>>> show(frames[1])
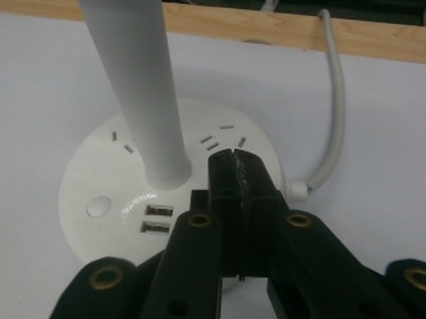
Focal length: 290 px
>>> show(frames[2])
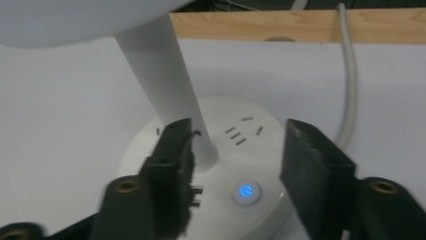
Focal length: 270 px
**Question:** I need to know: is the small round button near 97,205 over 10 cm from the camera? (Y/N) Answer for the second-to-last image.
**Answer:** Y

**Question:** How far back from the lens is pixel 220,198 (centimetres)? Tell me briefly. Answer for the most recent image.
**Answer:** The depth is 15.3 cm.

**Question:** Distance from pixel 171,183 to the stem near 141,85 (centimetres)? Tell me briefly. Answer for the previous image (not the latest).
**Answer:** About 5.8 cm, straight-line.

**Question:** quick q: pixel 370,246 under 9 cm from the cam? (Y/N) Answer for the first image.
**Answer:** N

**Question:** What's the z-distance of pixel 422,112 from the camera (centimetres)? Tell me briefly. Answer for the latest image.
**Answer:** Close to 19.5 cm.

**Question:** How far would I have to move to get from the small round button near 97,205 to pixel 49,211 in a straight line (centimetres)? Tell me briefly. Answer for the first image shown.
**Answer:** I'd say 5.4 cm.

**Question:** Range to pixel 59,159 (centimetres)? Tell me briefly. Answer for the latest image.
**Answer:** 24.3 cm from the camera.

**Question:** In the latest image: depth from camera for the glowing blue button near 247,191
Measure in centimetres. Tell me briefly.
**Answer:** Close to 15.1 cm.

